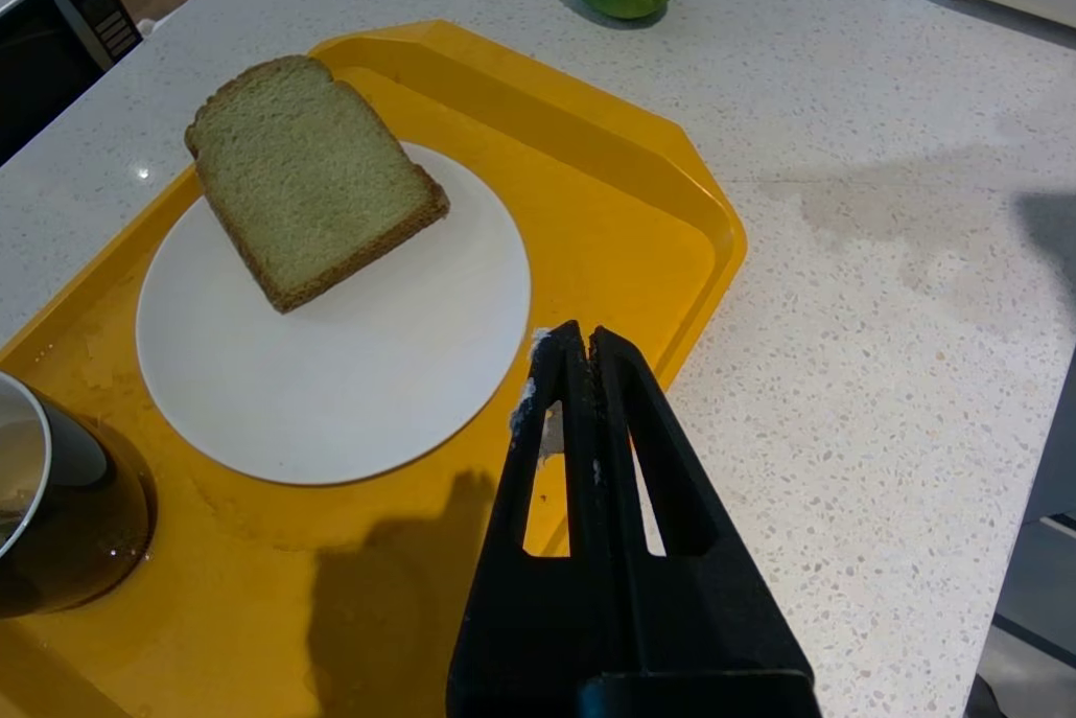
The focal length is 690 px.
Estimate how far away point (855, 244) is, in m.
0.382
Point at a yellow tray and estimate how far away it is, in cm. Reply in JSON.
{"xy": [606, 203], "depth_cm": 39.3}
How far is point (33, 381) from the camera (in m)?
0.350
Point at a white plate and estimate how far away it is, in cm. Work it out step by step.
Pixel: (355, 390)
Opposite edges: (143, 376), (528, 270)
Apparent size = √((528 - 143)² + (376 - 270)²) = 399 px
Real size ≈ 19.7 cm
Distance = focal length × real size / apparent size = 690 × 19.7 / 399 = 34.1 cm
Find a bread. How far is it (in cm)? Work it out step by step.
Pixel: (308, 175)
Opposite edges: (221, 222), (382, 119)
Apparent size = √((382 - 221)² + (222 - 119)²) = 191 px
Real size ≈ 10.1 cm
Distance = focal length × real size / apparent size = 690 × 10.1 / 191 = 36.5 cm
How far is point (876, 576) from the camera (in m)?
0.309
